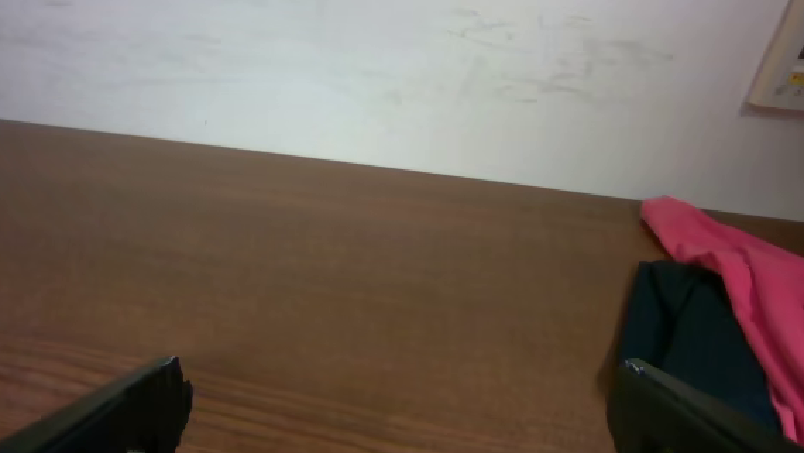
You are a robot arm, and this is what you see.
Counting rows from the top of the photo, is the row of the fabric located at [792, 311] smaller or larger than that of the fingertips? smaller
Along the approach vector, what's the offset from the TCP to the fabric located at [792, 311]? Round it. 21 cm
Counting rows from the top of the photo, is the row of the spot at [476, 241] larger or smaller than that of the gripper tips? smaller
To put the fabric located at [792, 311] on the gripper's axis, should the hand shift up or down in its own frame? down
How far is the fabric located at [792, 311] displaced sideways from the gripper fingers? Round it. 29 cm to the right
